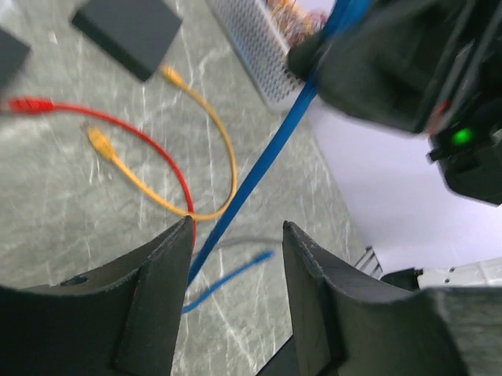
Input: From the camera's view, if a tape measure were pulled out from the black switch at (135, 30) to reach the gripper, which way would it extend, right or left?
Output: right
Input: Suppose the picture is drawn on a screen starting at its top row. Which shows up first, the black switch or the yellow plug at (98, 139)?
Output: the black switch
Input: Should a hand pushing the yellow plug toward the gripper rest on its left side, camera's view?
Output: yes
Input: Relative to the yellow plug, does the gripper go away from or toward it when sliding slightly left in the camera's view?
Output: toward
